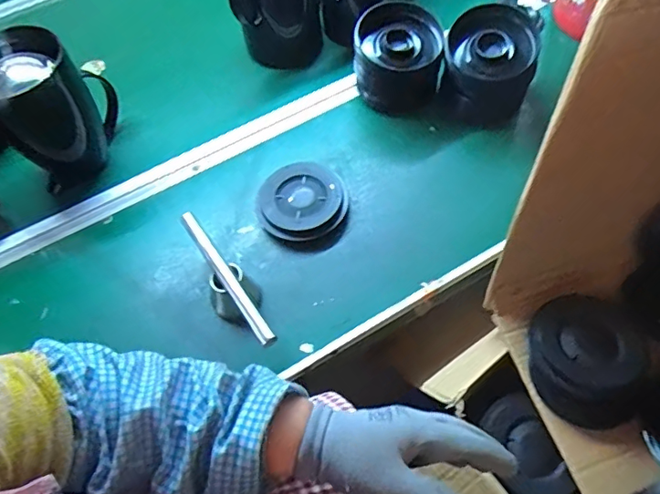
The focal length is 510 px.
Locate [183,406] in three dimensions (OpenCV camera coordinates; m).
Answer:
(-0.108, 0.118, 0.381)

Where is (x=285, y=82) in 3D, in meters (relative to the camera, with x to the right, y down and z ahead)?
(-0.074, -0.272, 0.844)

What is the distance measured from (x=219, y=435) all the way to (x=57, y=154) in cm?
54.4

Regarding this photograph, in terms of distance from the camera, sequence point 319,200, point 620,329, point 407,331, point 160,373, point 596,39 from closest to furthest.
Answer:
point 596,39
point 160,373
point 620,329
point 319,200
point 407,331

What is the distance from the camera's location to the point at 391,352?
78.5 cm

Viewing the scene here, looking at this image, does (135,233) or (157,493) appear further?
(135,233)

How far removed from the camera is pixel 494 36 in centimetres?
69.9

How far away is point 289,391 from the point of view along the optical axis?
386 millimetres

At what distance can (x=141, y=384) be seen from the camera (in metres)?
0.376

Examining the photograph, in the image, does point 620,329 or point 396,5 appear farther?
point 396,5

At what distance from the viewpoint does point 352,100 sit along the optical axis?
81.3 cm

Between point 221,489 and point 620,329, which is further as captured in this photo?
point 620,329

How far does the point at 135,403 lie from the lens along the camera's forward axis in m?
0.358

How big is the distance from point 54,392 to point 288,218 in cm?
37.6

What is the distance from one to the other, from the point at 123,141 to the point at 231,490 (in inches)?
27.12

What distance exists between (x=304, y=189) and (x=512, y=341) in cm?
33.0

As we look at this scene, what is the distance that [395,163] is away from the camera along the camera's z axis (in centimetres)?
73.6

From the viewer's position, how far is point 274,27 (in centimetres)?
81.8

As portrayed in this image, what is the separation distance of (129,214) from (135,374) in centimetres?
39.9

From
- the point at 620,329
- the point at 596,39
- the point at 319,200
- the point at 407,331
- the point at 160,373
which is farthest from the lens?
the point at 407,331

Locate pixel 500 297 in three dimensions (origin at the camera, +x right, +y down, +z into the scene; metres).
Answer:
(0.208, 0.062, 0.618)

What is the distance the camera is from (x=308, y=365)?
0.598 meters

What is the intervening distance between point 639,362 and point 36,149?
79.6 centimetres
